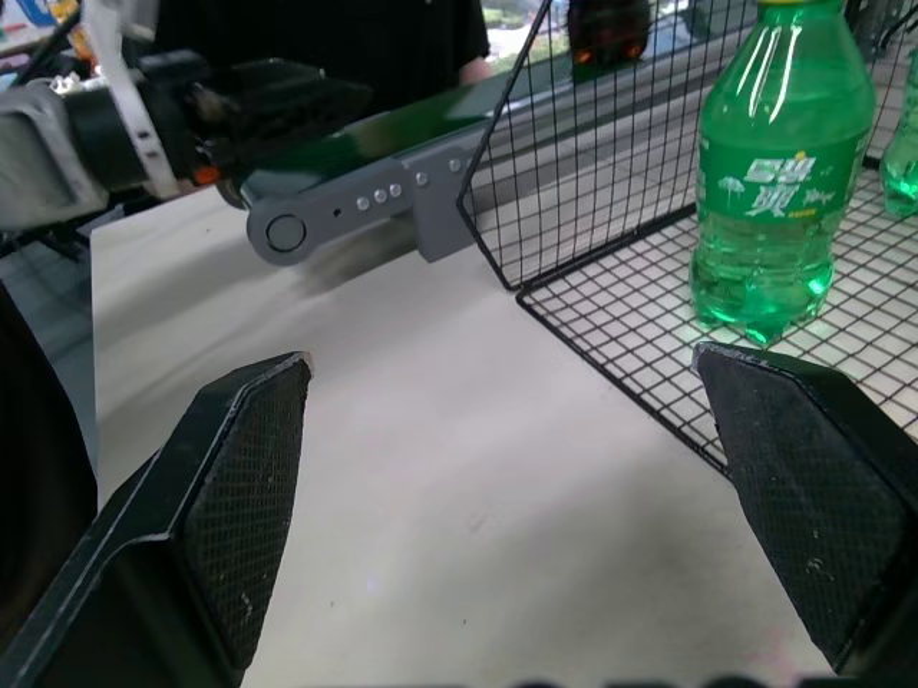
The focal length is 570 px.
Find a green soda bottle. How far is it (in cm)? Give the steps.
Pixel: (775, 174)
Endpoints: (698, 145), (854, 187)
Apparent size = sqrt((854 - 698)**2 + (187 - 145)**2) = 162 px
Actual size ~ 6.0 cm
Distance = focal length * actual size / apparent size = 570 * 6.0 / 162 = 21.1 cm
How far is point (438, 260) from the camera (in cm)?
36.8
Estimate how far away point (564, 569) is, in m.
0.198
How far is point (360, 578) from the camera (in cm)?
20.9
